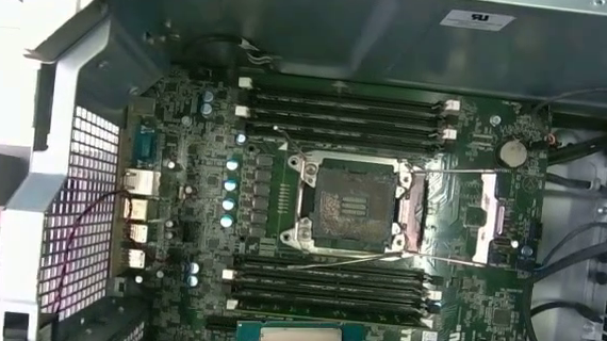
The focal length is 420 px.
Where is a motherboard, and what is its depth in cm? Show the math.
Pixel: (374, 207)
Endpoints: (137, 240), (535, 256)
Size in the image = √((535 − 137)² + (256 − 240)²) = 398 px
Real size ≈ 29.6 cm
Depth = focal length × real size ÷ size in the image = 420 × 29.6 ÷ 398 = 31.2 cm
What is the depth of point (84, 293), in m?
0.243
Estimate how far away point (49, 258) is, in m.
0.182
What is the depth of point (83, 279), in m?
0.240
